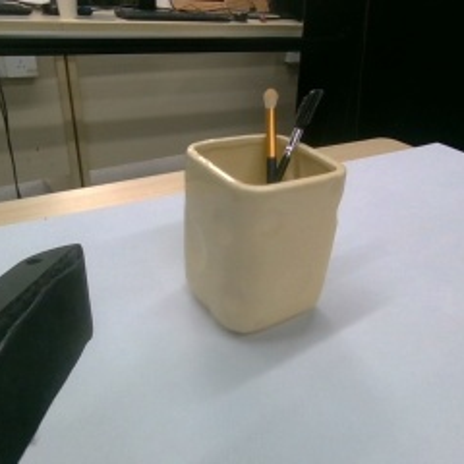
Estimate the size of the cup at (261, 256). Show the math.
True size ≈ 12.4 cm
Edges: (259, 328), (266, 156)
Size in pixels = √((266 − 259)² + (328 − 156)²) = 172 px
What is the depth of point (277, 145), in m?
0.300
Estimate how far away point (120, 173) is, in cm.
160.0
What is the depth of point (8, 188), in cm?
134.8
